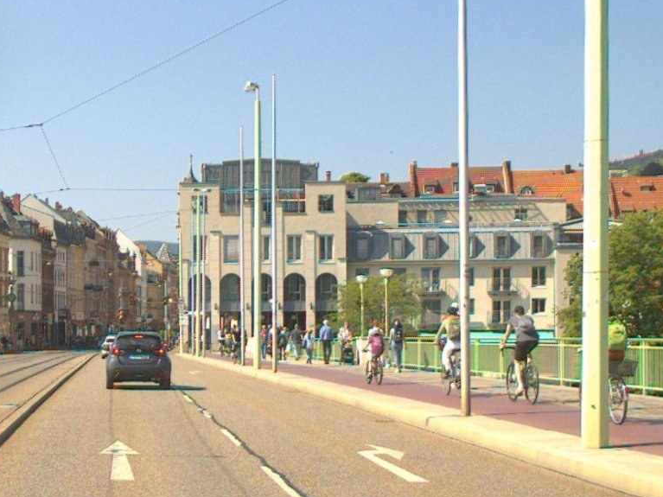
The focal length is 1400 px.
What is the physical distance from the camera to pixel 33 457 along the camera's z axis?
1617 centimetres

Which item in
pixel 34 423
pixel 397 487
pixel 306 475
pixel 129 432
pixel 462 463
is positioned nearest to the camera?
pixel 397 487

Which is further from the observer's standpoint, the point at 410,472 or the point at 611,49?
the point at 611,49

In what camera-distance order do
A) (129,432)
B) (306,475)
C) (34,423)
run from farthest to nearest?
(34,423) → (129,432) → (306,475)

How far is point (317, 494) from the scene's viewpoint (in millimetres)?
13110

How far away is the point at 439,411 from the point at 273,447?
17.8 feet

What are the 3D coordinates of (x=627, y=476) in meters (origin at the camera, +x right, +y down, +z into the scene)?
(2.89, 2.14, 14.09)

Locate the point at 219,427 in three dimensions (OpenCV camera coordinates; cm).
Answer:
(-174, 265, 2158)

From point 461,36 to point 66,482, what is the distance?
1172 centimetres

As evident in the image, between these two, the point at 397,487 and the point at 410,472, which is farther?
the point at 410,472

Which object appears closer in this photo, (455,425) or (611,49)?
(611,49)

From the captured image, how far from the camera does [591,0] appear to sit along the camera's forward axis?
16888 mm

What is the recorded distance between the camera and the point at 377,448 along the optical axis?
18434 mm

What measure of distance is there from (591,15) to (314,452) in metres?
6.03

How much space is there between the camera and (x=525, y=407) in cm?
2362

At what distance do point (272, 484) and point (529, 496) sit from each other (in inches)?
96.6

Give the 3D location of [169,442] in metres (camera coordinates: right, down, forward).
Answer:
(-2.18, 2.50, 18.74)

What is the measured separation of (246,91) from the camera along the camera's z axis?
55.9m

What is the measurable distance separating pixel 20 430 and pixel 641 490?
33.5ft

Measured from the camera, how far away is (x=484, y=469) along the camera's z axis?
15.9m

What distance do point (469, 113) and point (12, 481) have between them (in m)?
11.6

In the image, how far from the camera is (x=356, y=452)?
17.7m

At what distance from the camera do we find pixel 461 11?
22.8 meters
